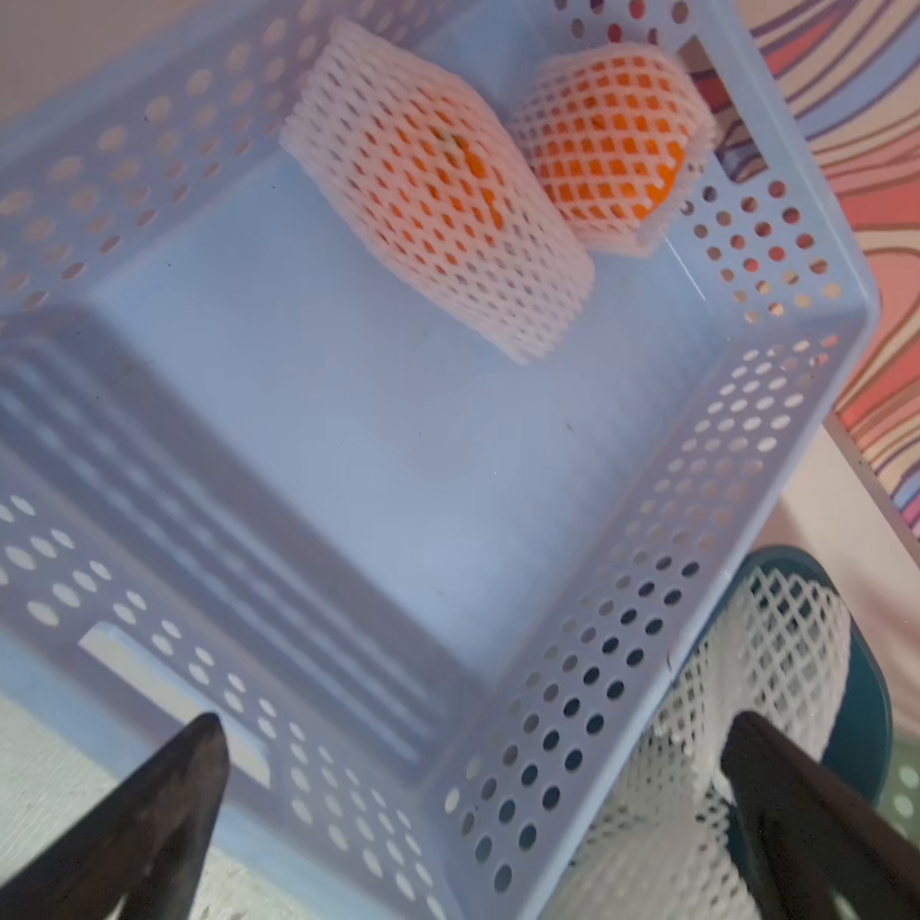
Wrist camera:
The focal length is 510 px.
Q: In this image, how far are the gripper's fingertips from the blue basket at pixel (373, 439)?
A: 157 mm.
